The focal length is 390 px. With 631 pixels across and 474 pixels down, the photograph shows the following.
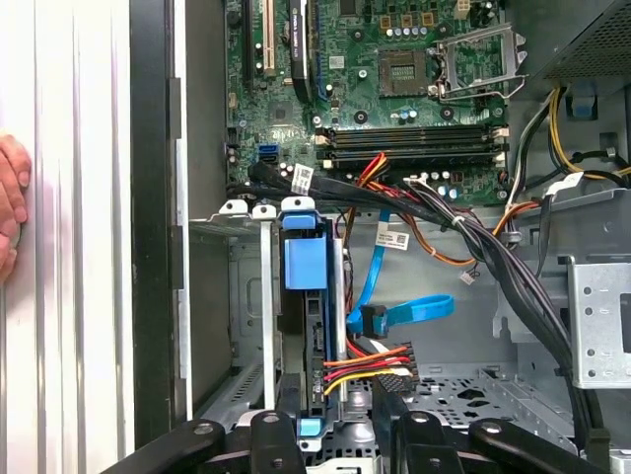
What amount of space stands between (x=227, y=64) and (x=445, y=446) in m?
0.350

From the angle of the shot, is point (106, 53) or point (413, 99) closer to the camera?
point (413, 99)

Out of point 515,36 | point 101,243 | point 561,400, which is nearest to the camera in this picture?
point 561,400

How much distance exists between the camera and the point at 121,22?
14.92 inches

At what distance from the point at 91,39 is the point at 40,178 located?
0.146 m

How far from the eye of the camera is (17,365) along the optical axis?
376 millimetres

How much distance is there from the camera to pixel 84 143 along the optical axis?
378 mm

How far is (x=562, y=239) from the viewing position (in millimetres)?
255

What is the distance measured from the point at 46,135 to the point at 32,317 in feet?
0.585

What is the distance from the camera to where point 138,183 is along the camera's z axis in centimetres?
19.3

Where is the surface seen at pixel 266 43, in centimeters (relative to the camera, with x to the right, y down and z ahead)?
(-4.0, -17.1, 33.7)

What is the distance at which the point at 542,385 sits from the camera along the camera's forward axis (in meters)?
0.291

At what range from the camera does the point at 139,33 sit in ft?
0.642

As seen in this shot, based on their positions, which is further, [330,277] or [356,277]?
[356,277]

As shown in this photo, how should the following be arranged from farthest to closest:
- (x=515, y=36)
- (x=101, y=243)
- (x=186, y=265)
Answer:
(x=101, y=243), (x=515, y=36), (x=186, y=265)

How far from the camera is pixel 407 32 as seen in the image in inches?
13.33

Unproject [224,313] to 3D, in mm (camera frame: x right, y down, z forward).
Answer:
(-76, 62, 335)

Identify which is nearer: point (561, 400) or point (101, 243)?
point (561, 400)

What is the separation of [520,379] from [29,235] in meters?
0.471

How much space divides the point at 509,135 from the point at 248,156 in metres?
0.231

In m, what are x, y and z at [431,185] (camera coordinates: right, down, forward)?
(0.101, -0.048, 0.336)

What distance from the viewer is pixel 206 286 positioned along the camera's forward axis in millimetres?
291
